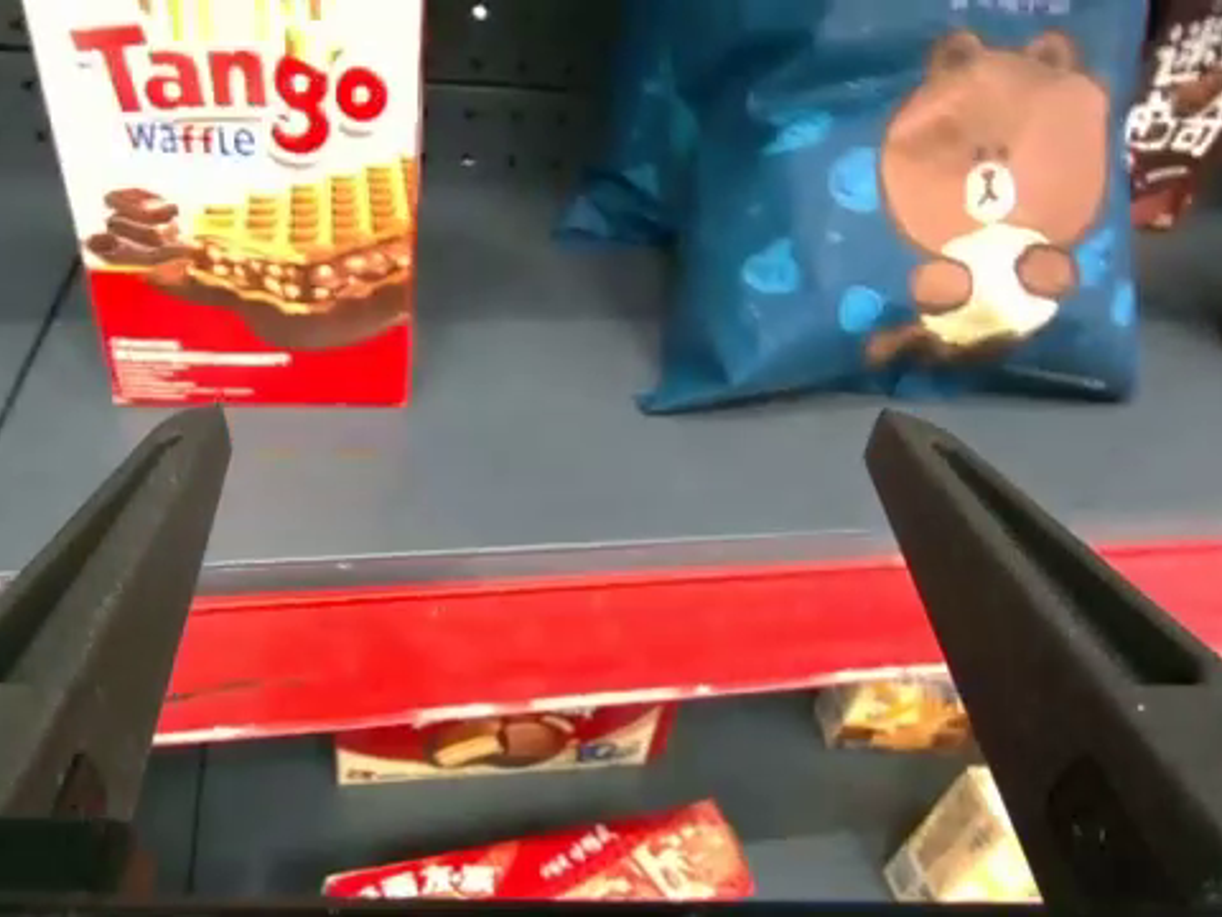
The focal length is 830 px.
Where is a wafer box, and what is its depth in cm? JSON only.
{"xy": [235, 192], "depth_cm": 23.1}
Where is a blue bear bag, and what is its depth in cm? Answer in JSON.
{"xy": [907, 205], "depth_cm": 26.3}
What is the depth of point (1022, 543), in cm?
9.5
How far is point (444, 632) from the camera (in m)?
0.228
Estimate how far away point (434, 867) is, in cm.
47.0
